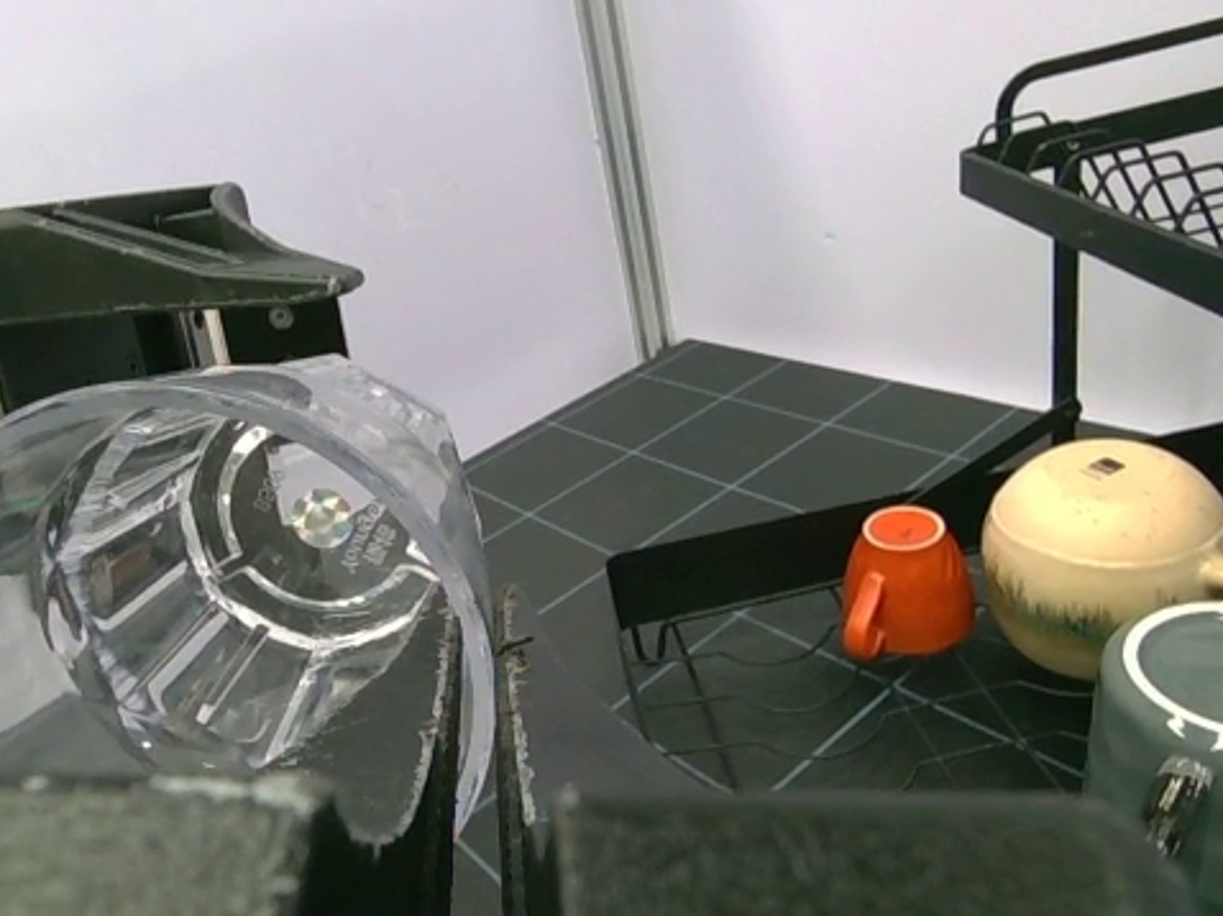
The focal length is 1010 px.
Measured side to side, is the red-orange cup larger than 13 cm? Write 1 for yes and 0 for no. 0
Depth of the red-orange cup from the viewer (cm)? 48.3
